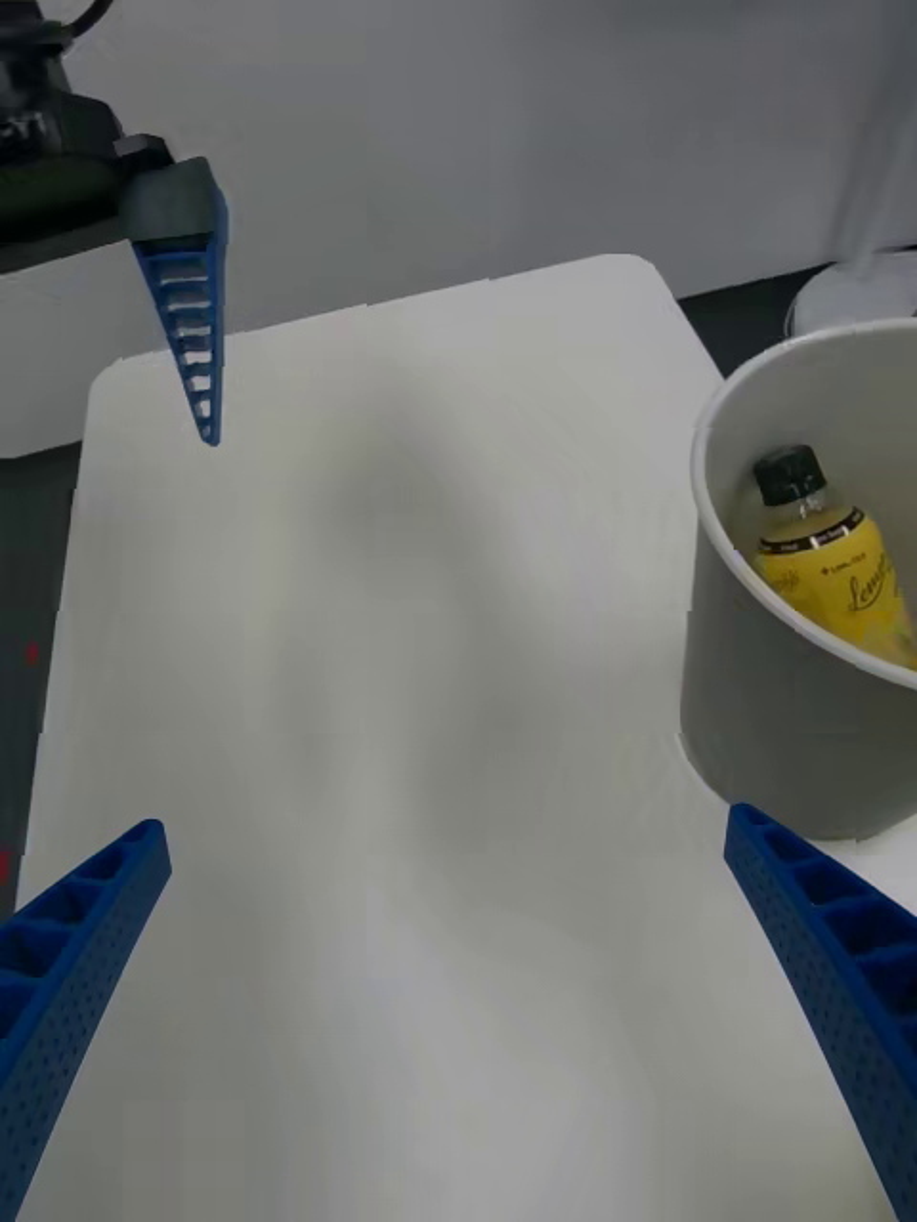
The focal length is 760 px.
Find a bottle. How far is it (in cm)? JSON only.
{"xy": [835, 566], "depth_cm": 37.6}
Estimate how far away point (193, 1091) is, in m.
0.41
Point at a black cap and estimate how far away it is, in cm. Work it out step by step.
Pixel: (788, 472)
Edges: (778, 448), (797, 498)
Apparent span = √((797 − 778)² + (498 − 448)²) = 53 px
True span ≈ 2.8 cm
Distance = focal length × true span / apparent span = 760 × 2.8 / 53 = 40.2 cm
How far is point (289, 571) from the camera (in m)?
0.61
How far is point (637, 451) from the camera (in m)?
0.65
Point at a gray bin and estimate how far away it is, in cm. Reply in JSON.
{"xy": [784, 715], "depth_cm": 33.4}
